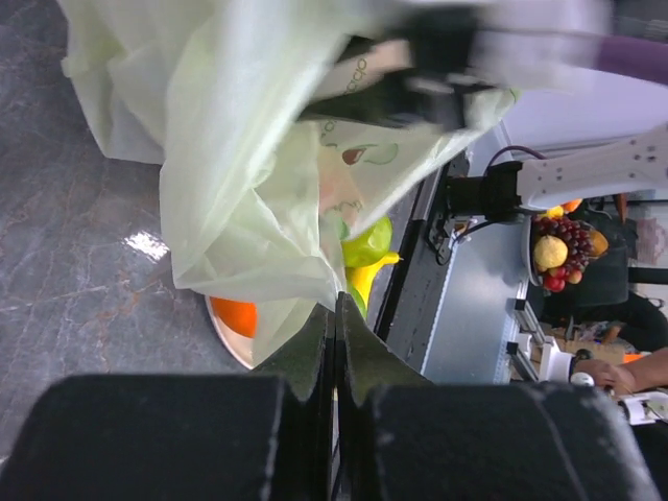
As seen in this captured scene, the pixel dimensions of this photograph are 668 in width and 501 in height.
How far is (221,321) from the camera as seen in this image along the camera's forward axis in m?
0.328

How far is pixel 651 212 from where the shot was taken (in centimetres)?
372.4

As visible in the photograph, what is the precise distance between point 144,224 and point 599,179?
0.473 metres

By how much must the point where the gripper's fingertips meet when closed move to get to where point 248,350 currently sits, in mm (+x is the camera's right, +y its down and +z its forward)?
(-77, 66, 203)

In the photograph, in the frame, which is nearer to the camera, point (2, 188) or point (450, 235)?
point (2, 188)

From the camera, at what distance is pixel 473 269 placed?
0.781m

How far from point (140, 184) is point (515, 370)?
996mm

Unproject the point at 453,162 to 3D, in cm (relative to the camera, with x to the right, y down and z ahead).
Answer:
(18.7, -14.8, 67.5)

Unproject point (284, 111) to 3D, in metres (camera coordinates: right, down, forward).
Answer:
(-0.019, -0.048, 0.138)

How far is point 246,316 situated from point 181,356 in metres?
0.069

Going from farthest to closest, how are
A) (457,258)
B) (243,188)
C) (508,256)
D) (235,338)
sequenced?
(508,256)
(457,258)
(235,338)
(243,188)

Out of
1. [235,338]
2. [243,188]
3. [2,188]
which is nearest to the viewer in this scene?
[243,188]

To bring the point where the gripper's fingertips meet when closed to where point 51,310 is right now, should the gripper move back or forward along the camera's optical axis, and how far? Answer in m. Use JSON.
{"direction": "forward", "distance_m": 0.098}

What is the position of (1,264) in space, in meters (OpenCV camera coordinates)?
(-0.190, 0.007, 0.227)

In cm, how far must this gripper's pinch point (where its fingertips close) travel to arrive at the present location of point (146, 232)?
20.0

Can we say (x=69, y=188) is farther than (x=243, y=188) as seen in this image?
Yes

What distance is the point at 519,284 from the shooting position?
1023mm

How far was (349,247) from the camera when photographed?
1.260ft

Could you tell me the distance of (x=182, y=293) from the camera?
0.315 meters

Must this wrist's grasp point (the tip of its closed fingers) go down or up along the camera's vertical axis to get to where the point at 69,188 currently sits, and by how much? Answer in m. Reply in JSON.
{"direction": "up", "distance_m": 0.058}

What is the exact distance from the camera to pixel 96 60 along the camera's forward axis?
0.248 m

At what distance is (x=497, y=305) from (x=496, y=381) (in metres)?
0.176

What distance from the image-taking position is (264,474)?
0.031 meters

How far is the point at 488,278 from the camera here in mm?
852

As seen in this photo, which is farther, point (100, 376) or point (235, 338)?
point (235, 338)

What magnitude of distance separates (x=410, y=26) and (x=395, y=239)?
1.510ft

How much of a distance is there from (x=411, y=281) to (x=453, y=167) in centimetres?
21.7
